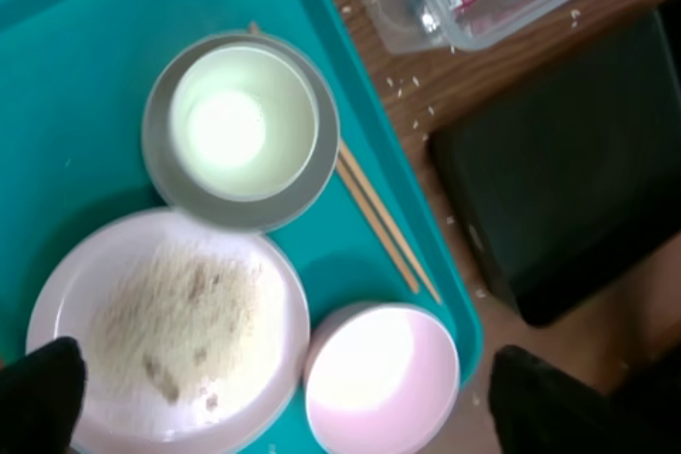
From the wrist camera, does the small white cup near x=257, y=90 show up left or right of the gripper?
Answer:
left
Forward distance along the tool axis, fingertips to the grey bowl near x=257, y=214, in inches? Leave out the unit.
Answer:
7.3
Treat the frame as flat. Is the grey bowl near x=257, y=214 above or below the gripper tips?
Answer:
above
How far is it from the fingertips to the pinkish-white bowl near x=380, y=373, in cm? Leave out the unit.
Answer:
30.8
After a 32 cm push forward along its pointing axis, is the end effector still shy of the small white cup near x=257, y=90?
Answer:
no
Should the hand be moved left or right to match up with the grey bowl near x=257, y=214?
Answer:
left
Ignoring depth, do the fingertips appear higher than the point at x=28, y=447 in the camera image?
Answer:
yes
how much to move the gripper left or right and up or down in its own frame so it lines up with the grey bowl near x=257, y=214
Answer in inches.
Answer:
left 0.8 and down 2.5
